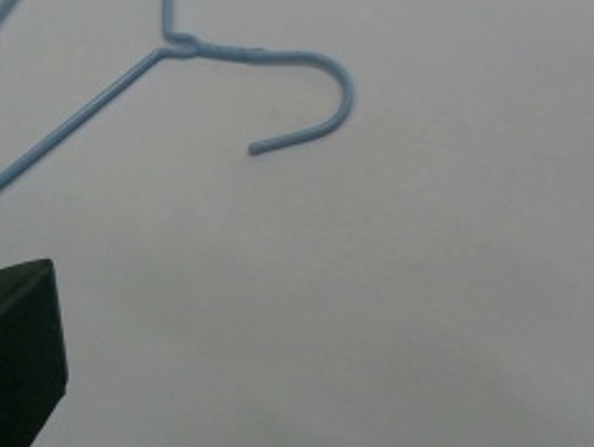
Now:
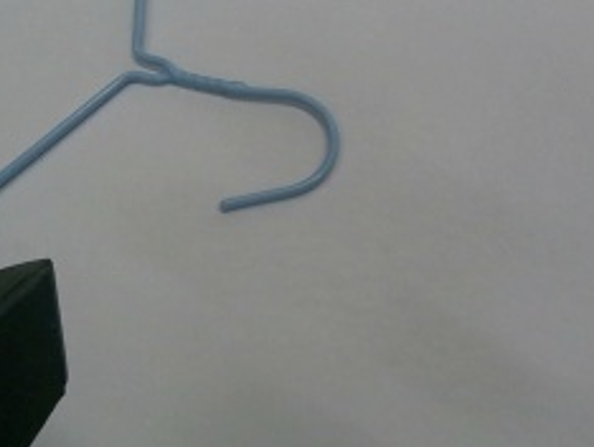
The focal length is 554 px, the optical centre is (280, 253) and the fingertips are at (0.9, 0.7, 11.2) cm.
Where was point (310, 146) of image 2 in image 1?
[327, 95]
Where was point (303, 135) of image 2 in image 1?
[320, 89]
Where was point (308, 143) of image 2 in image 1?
[325, 94]
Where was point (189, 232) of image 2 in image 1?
[219, 175]
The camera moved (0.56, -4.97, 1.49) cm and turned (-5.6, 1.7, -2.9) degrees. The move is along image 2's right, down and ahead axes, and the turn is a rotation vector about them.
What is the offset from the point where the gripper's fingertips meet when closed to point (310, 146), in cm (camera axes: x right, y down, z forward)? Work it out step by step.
In image 1: (327, 95)
Lens distortion: small
With the camera's turn undone = (327, 95) rotated by (5.6, -1.7, 2.9) degrees = (321, 37)
Disparity in y = 37 - 146 = -109 px
Pixels from centre = 37 - 253 = -216 px
Depth = (focal length * move down - pixels from centre * move ahead) / disparity = (554 * (-4.97) - (-216) * 1.49) / (-109) = (-2753.38 - (-321.84)) / (-109) = -2431.54 / (-109) = 22.3 cm
Right of the camera = (x - centre x) * depth / focal length = (310 - 280) * 22.3 / 554 = 1.2 cm
Down from the camera = (y - centre y) * depth / focal length = (146 - 253) * 22.3 / 554 = -4.3 cm
From the fingertips = (right, down, depth) - fingertips = (1.2, -4.3, 22.3) - (0.9, 0.7, 11.2) = (0.3, -5.0, 11.1) cm
Is that point where the fingertips would close? no
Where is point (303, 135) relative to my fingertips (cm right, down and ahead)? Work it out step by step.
In image 1: (320, 89)
Lens distortion: small
With the camera's turn undone = (320, 89) rotated by (5.6, -1.7, 2.9) degrees = (315, 30)
Disparity in y = 30 - 135 = -105 px
Pixels from centre = 30 - 253 = -223 px
Depth = (focal length * move down - pixels from centre * move ahead) / disparity = (554 * (-4.97) - (-223) * 1.49) / (-105) = (-2753.38 - (-332.27)) / (-105) = -2421.11 / (-105) = 23.1 cm
Right of the camera = (x - centre x) * depth / focal length = (303 - 280) * 23.1 / 554 = 1.0 cm
Down from the camera = (y - centre y) * depth / focal length = (135 - 253) * 23.1 / 554 = -4.9 cm
From the fingertips = (right, down, depth) - fingertips = (1.0, -4.9, 23.1) - (0.9, 0.7, 11.2) = (0.1, -5.6, 11.9) cm
Is that point where the fingertips would close? no
